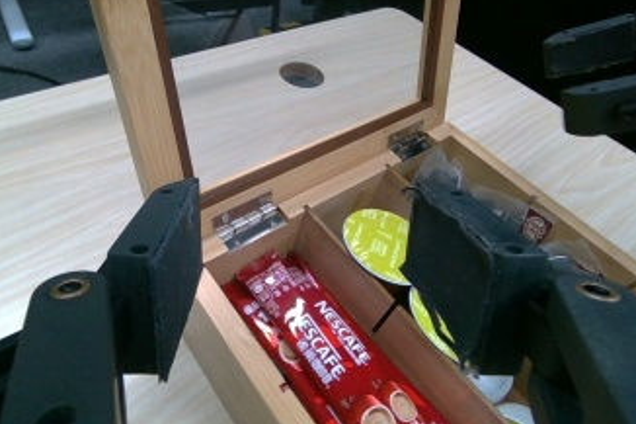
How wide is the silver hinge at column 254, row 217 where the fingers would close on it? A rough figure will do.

Best guess: 20 mm.

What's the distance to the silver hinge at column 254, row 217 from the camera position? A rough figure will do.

About 229 mm.

